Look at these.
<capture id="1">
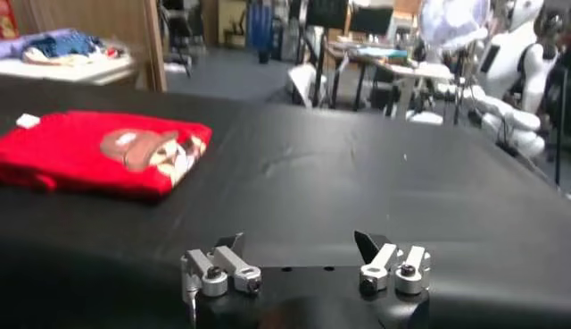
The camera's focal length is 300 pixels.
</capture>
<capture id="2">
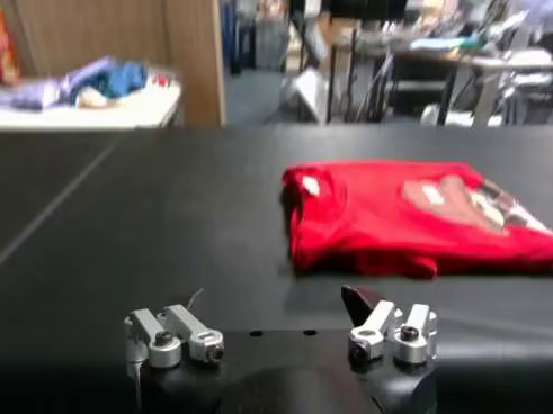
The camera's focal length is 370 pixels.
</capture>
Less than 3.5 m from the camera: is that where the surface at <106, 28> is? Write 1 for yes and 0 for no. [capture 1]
1

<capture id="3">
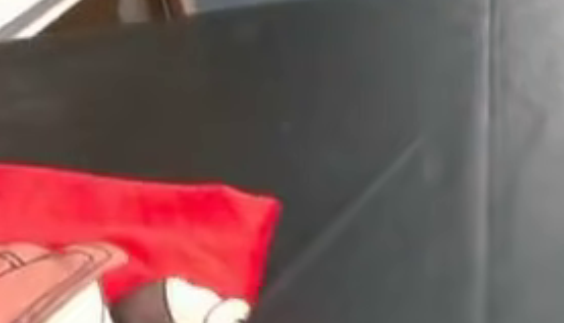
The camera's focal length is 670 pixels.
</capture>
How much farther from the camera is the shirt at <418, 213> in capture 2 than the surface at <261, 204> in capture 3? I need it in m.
0.10 m

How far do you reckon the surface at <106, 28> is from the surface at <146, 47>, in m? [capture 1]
0.19 m

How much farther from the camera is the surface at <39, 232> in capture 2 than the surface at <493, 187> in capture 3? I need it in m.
0.09 m

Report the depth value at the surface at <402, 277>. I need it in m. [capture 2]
0.35 m

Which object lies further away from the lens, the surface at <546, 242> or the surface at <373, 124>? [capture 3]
the surface at <373, 124>

